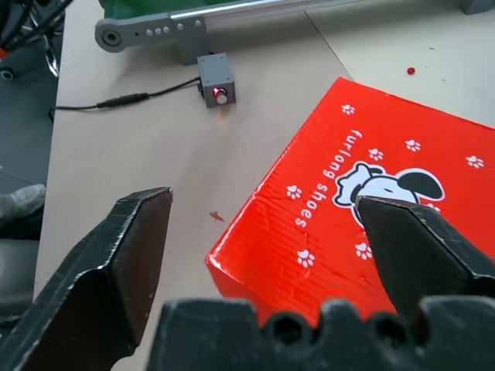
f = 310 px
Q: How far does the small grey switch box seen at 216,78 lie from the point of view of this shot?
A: About 0.359 metres
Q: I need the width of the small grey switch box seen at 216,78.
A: About 0.039 metres
